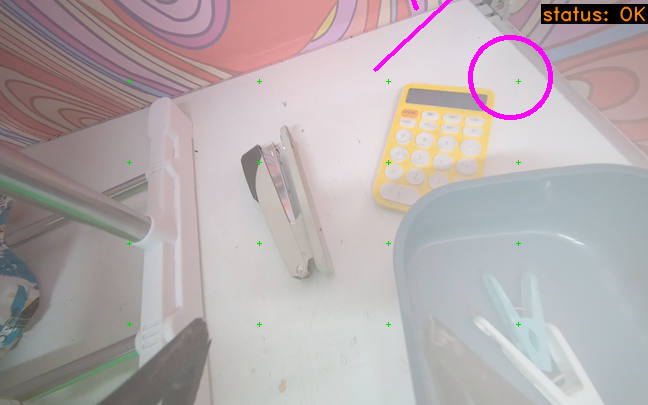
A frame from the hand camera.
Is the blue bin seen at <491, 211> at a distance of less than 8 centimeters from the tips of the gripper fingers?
Nope

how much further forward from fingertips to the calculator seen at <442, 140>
Close to 16 centimeters.

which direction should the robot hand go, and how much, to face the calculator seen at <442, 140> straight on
12 centimeters to the right and 4 centimeters up.

